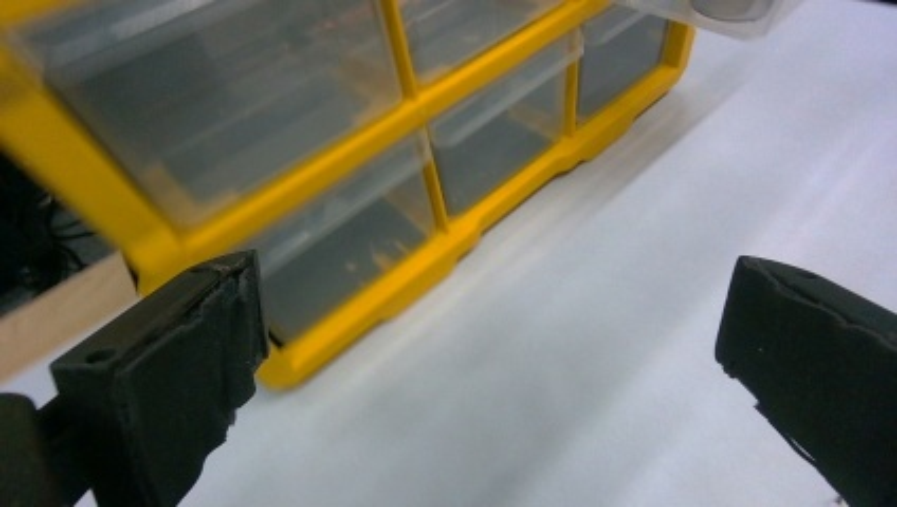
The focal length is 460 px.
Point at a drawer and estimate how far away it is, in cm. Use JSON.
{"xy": [212, 89], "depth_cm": 16.3}
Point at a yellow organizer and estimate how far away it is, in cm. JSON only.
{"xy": [324, 132], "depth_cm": 19.9}
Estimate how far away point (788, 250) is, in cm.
27.5
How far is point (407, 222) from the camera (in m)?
0.268
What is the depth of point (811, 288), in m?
0.072
